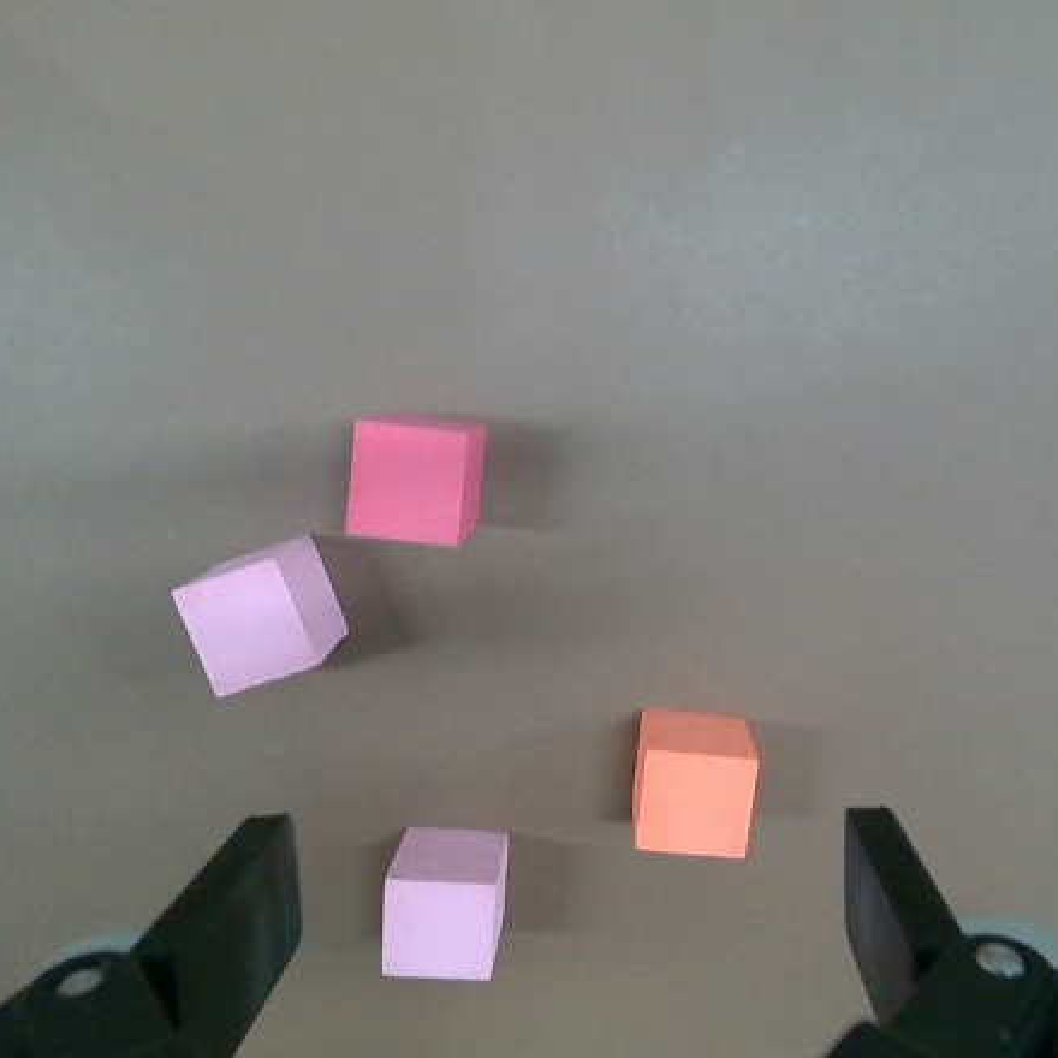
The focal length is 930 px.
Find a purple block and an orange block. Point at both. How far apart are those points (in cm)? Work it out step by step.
Purple block: pixel (446, 883), depth ≈ 51.8 cm
Orange block: pixel (696, 758), depth ≈ 50.7 cm
Difference across the image ≈ 15.7 cm
Depth difference = 51.8 - 50.7 = 1.1 cm
Distance = √(difference across the image² + depth difference²) = √(15.7² + 1.1²) = 15.7 cm
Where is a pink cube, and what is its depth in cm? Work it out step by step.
Pixel: (263, 619)
Opposite edges: (194, 645), (332, 589)
Size in the image = √((332 - 194)² + (645 - 589)²) = 149 px
True size ≈ 7.9 cm
Depth = focal length × true size / size in the image = 930 × 7.9 / 149 = 49.3 cm
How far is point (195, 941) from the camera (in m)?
0.113
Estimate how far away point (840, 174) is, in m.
0.511
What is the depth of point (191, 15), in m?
0.496
